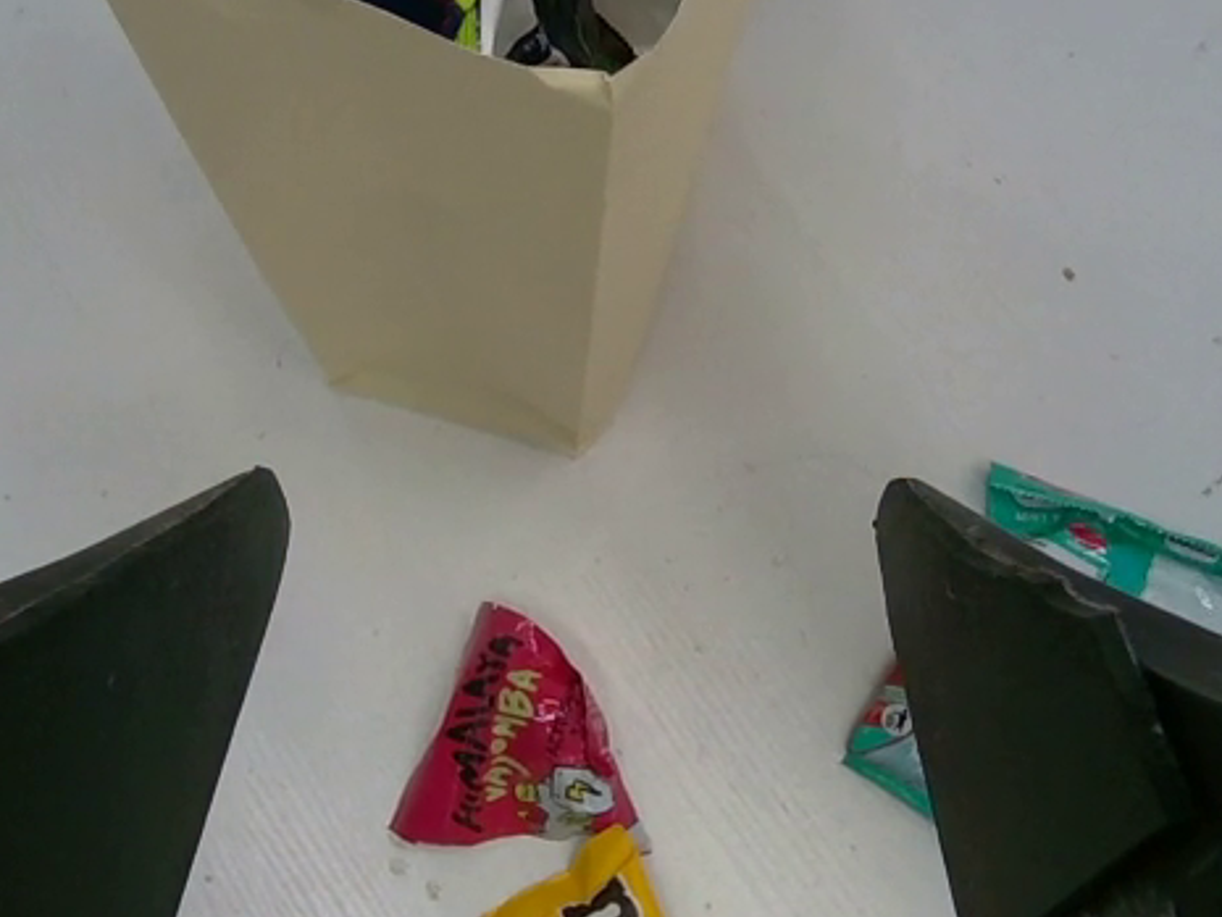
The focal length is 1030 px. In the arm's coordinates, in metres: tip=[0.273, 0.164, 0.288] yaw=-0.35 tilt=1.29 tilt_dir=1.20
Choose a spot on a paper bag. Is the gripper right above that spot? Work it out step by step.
Paper bag: pixel (455, 214)
Where the gripper would land: (552, 688)
Error right in the image ≈ -0.030 m
Error up in the image ≈ 0.096 m
Image right, in the arm's axes = (cos(yaw), sin(yaw)) = (cos(-0.35), sin(-0.35)) = (0.939, -0.343)
Image up, in the arm's axes = (-sin(yaw), cos(yaw)) = (0.343, 0.939)
Move = error right × image right + error up × image up = -0.030 × (0.939, -0.343) + 0.096 × (0.343, 0.939) = (0.005, 0.100) m
Goal = tip + move = (0.273, 0.164) + (0.005, 0.100) = (0.278, 0.264) m
Distance to move = √(0.005² + 0.100²) = 0.100 m
Lined up (within 0.02 m)? 0.100 ≥ 0.02, so no
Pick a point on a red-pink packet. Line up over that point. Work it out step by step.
Red-pink packet: pixel (521, 763)
Where the gripper would land: (552, 688)
Error right in the image ≈ -0.010 m
Error up in the image ≈ -0.025 m
Image right, in the arm's axes = (cos(yaw), sin(yaw)) = (cos(-0.35), sin(-0.35)) = (0.939, -0.343)
Image up, in the arm's axes = (-sin(yaw), cos(yaw)) = (0.343, 0.939)
Move = error right × image right + error up × image up = -0.010 × (0.939, -0.343) + (-0.025) × (0.343, 0.939) = (-0.018, -0.020) m
Goal = tip + move = (0.273, 0.164) + (-0.018, -0.020) = (0.255, 0.144) m
Distance to move = √((-0.018)² + (-0.020)²) = 0.027 m
Lined up before the move (within 0.02 m)? 0.027 ≥ 0.02, so no
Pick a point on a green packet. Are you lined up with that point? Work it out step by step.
Green packet: pixel (1191, 579)
Where the gripper would land: (552, 688)
Error right in the image ≈ 0.252 m
Error up in the image ≈ 0.045 m
Image right, in the arm's axes = (cos(yaw), sin(yaw)) = (cos(-0.35), sin(-0.35)) = (0.939, -0.343)
Image up, in the arm's axes = (-sin(yaw), cos(yaw)) = (0.343, 0.939)
Move = error right × image right + error up × image up = 0.252 × (0.939, -0.343) + 0.045 × (0.343, 0.939) = (0.252, -0.044) m
Goal = tip + move = (0.273, 0.164) + (0.252, -0.044) = (0.525, 0.120) m
Distance to move = √(0.252² + (-0.044)²) = 0.256 m
Lined up (within 0.02 m)? 0.256 ≥ 0.02, so no
